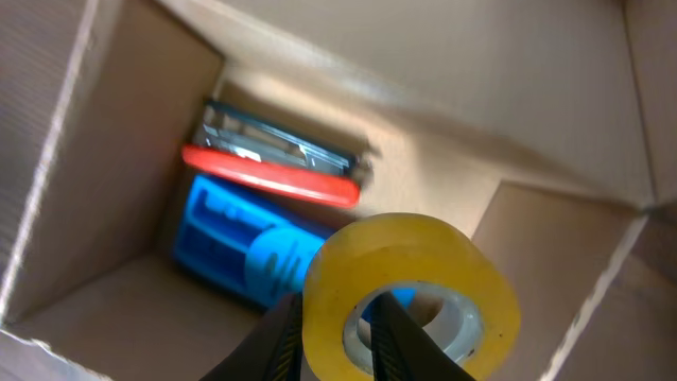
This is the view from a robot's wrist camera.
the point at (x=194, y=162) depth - 20cm
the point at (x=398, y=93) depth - 12cm
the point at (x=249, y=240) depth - 20cm
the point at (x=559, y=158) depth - 12cm
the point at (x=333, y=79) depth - 14cm
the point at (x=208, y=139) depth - 20cm
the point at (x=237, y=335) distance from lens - 18cm
